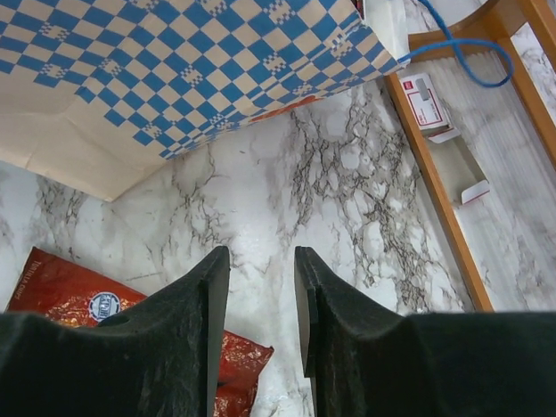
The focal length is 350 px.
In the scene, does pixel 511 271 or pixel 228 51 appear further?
pixel 511 271

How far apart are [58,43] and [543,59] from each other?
21.93 inches

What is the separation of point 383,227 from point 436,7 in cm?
32.4

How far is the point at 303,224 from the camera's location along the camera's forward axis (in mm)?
357

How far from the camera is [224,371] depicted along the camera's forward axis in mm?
284

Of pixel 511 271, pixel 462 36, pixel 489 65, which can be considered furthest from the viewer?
pixel 489 65

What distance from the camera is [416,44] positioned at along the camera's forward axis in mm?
402

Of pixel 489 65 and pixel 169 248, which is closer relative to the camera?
pixel 169 248

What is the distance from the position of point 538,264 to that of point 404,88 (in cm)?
24.4

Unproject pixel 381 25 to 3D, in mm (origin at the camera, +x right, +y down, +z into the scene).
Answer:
(70, -124, 236)

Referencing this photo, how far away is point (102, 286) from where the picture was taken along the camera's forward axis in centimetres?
28.4

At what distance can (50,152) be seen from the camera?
0.899 feet

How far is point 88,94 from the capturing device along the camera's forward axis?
0.238 m

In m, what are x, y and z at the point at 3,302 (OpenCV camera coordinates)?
(-0.239, 0.082, 0.301)

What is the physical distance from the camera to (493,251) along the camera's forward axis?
0.376 m

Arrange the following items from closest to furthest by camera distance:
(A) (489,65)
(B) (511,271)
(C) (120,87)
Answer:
(C) (120,87) < (B) (511,271) < (A) (489,65)

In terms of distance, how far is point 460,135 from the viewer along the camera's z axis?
1.288ft

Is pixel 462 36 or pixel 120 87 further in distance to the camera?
pixel 462 36

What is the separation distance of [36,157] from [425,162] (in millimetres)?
359

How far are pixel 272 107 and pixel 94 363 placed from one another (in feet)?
0.703

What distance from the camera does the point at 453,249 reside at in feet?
1.189

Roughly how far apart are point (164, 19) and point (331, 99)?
24.9 centimetres

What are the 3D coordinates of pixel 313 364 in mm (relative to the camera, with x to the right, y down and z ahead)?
(9, 40, 89)
